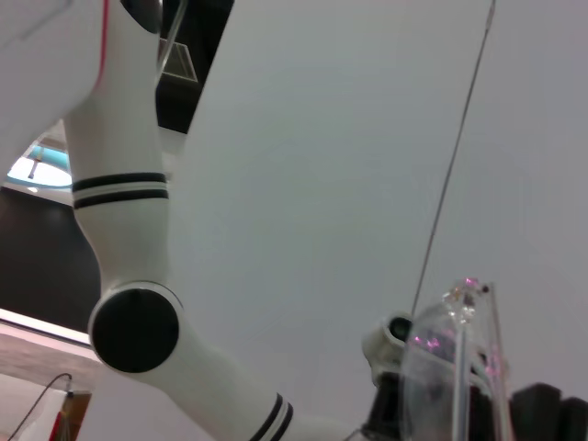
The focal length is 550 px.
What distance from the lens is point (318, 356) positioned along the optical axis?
0.749 m

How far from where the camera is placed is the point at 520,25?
849mm

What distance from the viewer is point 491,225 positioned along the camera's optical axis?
2.577 ft

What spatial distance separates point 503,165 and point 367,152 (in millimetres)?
195

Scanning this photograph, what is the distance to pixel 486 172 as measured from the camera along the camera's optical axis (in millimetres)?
802

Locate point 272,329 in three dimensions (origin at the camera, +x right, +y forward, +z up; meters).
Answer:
(-0.037, 0.757, -0.146)

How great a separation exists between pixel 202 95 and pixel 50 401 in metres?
1.654

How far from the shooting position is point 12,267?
5269 millimetres

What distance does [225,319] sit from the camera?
0.761 metres

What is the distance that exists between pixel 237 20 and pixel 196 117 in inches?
6.51

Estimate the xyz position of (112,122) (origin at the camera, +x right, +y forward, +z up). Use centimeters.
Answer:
(-12.7, 37.9, 6.8)

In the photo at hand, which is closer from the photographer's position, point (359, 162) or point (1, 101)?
point (1, 101)

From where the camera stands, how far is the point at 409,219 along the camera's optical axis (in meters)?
0.787

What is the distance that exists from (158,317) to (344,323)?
1.388 ft

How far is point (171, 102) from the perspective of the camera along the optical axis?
4489mm

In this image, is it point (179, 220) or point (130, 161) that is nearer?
point (130, 161)

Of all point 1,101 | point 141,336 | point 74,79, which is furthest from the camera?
point 141,336

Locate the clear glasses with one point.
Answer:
(459, 368)
